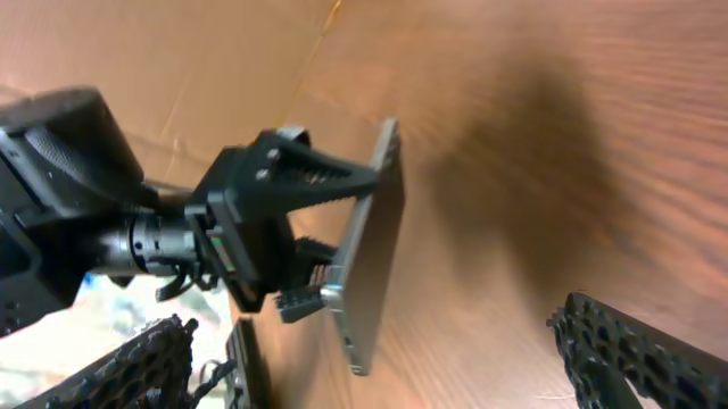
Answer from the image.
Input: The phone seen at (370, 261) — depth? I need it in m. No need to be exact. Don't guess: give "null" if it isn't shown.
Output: 0.20m
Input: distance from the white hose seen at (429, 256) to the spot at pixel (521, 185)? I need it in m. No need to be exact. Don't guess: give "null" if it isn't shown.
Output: null
